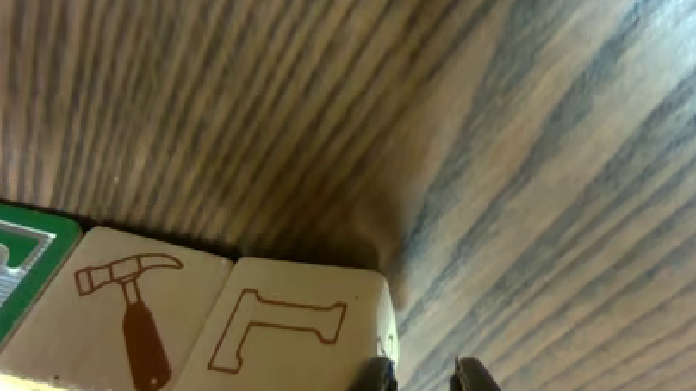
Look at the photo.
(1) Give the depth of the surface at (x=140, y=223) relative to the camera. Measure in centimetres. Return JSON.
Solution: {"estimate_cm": 11.7}
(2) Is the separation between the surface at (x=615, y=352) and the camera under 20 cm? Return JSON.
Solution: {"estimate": true}
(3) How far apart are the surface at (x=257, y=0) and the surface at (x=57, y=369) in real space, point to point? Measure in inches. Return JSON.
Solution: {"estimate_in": 2.8}
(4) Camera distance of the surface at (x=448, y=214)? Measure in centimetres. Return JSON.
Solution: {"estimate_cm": 9.7}
